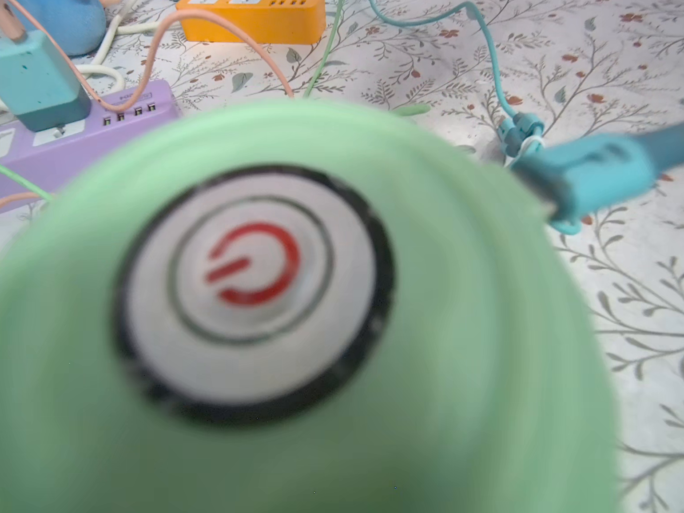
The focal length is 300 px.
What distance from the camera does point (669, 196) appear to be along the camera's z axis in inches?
7.32

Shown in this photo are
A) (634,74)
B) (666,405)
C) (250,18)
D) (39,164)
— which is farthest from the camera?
(250,18)

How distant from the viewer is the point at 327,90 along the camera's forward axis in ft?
0.84

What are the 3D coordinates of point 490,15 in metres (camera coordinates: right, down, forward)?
(0.151, -0.231, 0.316)

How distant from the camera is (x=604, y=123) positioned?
222 millimetres

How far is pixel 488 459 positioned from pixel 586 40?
0.35 m

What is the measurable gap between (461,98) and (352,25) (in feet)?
0.52

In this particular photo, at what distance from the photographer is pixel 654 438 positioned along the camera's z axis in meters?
0.12

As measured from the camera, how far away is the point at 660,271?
0.16 meters

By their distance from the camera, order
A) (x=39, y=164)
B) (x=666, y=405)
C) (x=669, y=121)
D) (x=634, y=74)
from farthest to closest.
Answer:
(x=634, y=74) → (x=669, y=121) → (x=39, y=164) → (x=666, y=405)

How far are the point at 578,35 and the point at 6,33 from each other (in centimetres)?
42.7

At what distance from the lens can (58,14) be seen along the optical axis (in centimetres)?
26.7

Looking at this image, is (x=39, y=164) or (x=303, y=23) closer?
(x=39, y=164)

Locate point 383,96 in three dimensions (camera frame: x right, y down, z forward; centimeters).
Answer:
(3.3, -12.5, 25.0)

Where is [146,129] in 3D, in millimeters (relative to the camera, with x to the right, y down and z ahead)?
(-137, -83, 197)

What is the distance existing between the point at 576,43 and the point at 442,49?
113 millimetres

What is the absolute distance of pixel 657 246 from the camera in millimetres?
168

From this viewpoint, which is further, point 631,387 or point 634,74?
point 634,74

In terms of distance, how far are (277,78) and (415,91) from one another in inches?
4.91

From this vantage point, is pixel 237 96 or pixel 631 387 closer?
pixel 631 387

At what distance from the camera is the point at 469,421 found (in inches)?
3.47

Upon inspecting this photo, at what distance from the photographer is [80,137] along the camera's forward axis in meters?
0.18

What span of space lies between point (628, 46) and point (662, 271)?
22.3 cm
